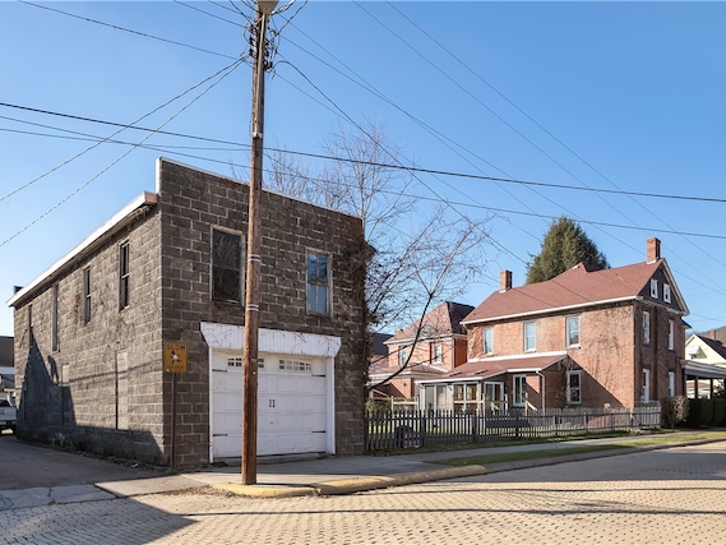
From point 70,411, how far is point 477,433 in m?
12.6

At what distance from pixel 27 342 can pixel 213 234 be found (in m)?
13.9

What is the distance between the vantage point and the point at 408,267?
21832mm

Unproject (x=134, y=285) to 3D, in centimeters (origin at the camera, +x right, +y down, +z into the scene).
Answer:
(-514, 29, 1522)

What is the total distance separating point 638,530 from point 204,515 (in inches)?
230

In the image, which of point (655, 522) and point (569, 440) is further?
point (569, 440)

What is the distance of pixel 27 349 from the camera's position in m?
25.1

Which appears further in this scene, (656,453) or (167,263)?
(656,453)

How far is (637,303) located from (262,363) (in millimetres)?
26783

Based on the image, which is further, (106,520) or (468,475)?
(468,475)

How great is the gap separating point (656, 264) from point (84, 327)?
32064mm

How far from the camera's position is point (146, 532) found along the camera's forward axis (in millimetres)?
8469

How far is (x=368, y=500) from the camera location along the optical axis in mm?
10836

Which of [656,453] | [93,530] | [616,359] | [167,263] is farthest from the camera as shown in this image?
[616,359]

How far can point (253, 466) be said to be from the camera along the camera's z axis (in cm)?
1175

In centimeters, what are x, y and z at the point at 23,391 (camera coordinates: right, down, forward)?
(-1272, 445, 2538)

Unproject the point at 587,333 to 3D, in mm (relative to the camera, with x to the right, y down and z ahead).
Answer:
(12728, 3472, 38080)

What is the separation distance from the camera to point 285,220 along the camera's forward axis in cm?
1656

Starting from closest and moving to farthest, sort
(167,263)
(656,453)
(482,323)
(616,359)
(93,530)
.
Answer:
1. (93,530)
2. (167,263)
3. (656,453)
4. (616,359)
5. (482,323)

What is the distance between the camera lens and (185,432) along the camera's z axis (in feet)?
45.0

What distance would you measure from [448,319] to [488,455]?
31971 millimetres

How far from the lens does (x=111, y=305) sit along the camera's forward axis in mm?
16632

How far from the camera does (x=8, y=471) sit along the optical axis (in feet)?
47.4
